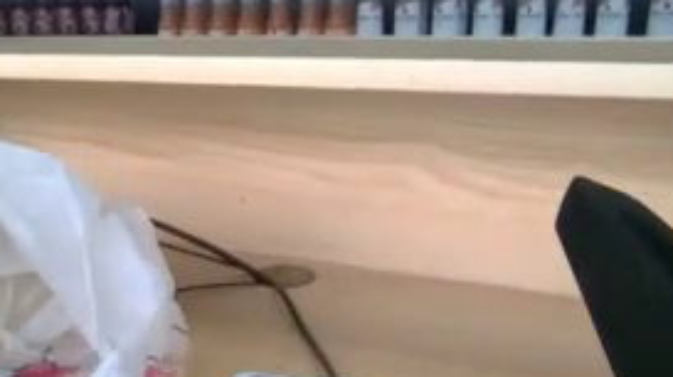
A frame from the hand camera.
Prompt: Compare the depth of point (x=597, y=117) and point (x=77, y=272). Which is farther?
(a) point (x=77, y=272) (b) point (x=597, y=117)
Response: b

Prompt: What is the distance between the camera and point (x=388, y=92)?
(a) 61.3 cm (b) 101.3 cm
Response: a

Prompt: Can you tell if point (x=119, y=99) is closer to the camera than point (x=570, y=80)?
(a) Yes (b) No
Response: b

